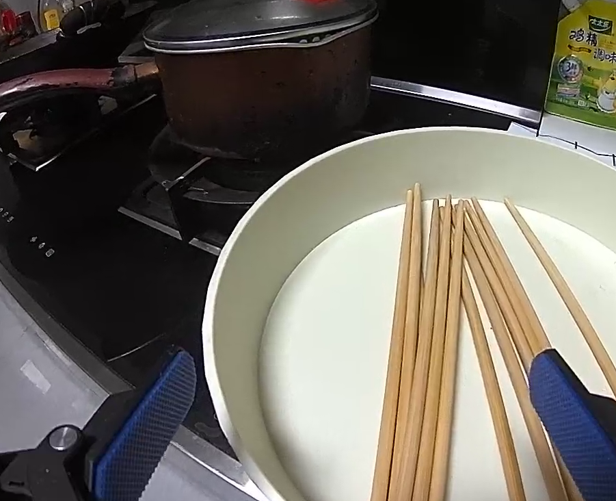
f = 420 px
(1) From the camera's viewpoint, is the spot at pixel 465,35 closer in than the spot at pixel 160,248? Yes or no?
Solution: No
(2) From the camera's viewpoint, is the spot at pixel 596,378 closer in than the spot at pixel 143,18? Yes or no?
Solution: Yes
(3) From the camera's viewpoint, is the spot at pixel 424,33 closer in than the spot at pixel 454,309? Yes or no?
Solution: No
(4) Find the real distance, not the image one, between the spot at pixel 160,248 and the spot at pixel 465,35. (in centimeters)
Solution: 43.0 centimeters
